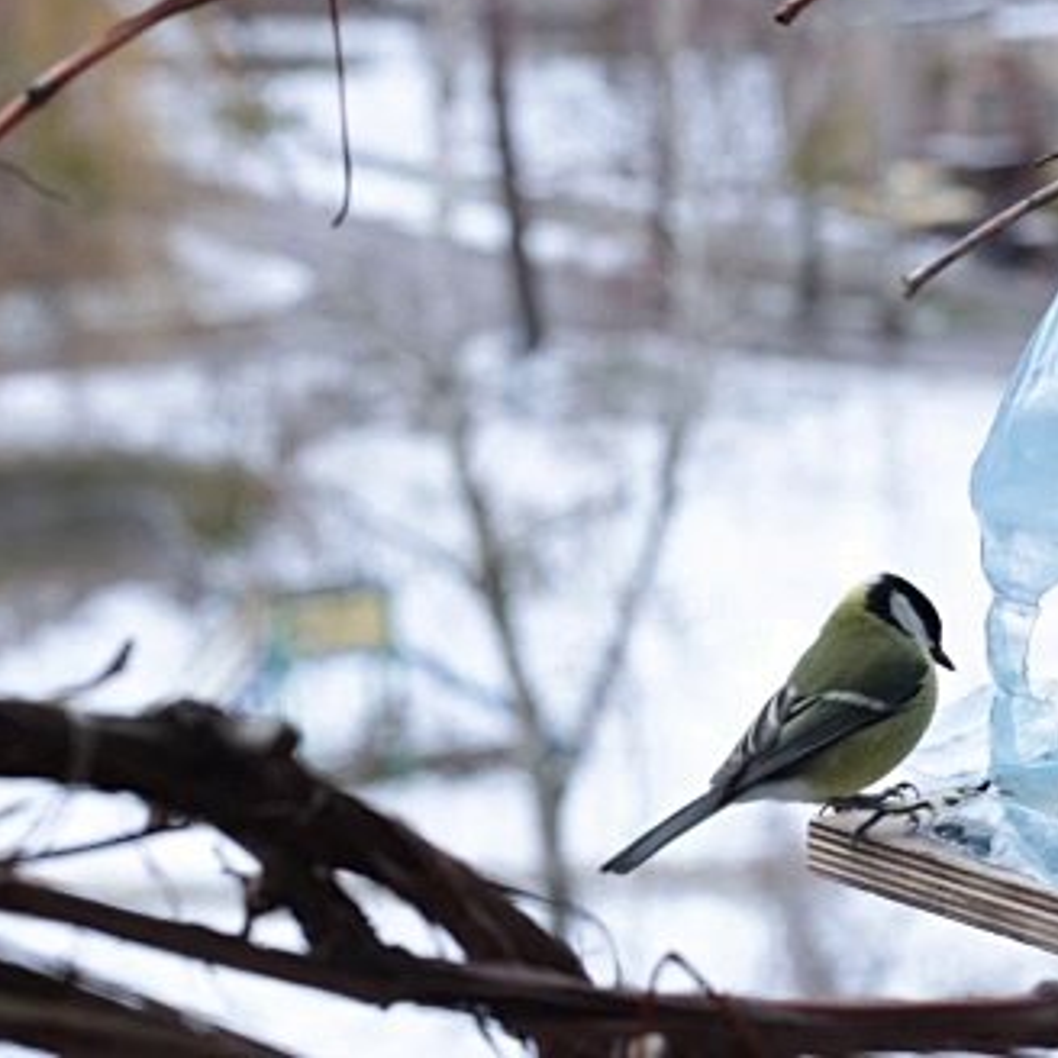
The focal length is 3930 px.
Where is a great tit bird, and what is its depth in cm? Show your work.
Position in the image: (830, 714)
Edge pixels: (611, 872), (937, 617)
Apparent span = √((937 - 611)² + (872 - 617)²) = 414 px
True span ≈ 12.6 cm
Depth = focal length · true span / apparent span = 3930 · 12.6 / 414 = 119.6 cm
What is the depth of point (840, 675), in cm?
121.0
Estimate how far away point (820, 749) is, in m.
1.186
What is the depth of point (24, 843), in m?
0.759
